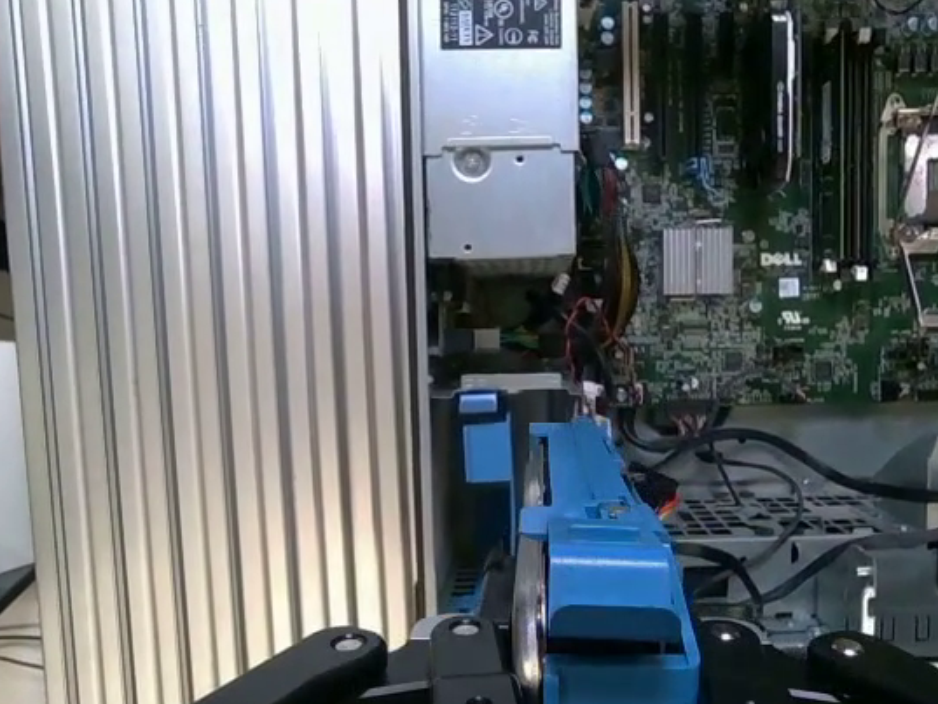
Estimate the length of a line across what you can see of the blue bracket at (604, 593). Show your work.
Real size ≈ 2.0 cm
Edges: (548, 600), (682, 585)
Size in pixels = sqrt((682 - 548)^2 + (600 - 585)^2) = 135 px
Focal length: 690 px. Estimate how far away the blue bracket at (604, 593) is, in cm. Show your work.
Distance = focal length * real size / size in pixels = 690 * 2.0 / 135 = 10.2 cm
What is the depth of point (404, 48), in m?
0.29
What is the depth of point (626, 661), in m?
0.10
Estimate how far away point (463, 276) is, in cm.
34.3
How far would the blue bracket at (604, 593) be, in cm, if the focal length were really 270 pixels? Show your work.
Distance = focal length * real size / size in pixels = 270 * 2.0 / 135 = 4.0 cm
